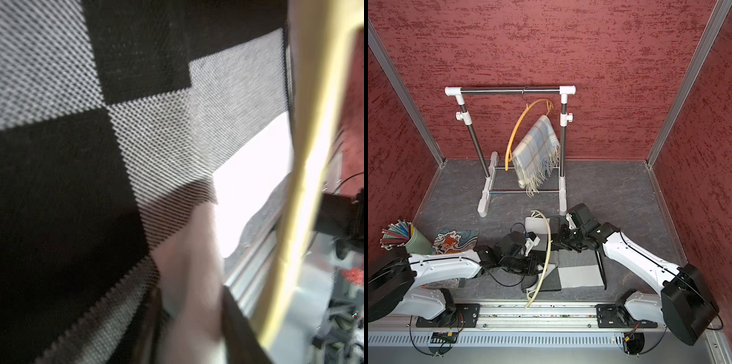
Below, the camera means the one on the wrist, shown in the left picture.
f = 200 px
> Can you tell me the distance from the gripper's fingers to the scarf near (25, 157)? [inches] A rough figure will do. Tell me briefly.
My estimate: 3 in.
